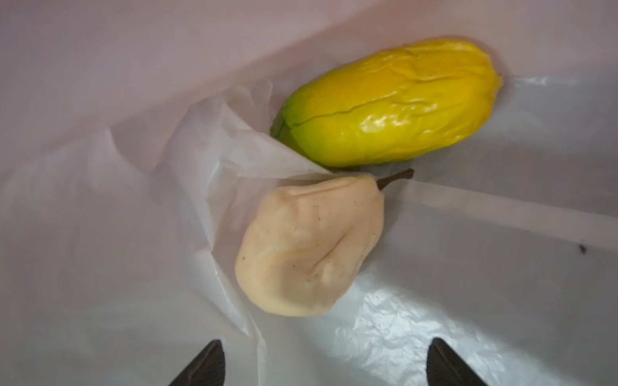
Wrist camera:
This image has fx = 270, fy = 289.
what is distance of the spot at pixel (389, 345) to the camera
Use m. 0.150
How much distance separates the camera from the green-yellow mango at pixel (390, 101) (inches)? 4.8
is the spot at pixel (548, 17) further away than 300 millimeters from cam no
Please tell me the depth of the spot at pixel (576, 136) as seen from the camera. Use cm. 11.3
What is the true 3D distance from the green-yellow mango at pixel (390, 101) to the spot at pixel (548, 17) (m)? 0.084
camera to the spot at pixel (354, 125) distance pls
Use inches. 5.1
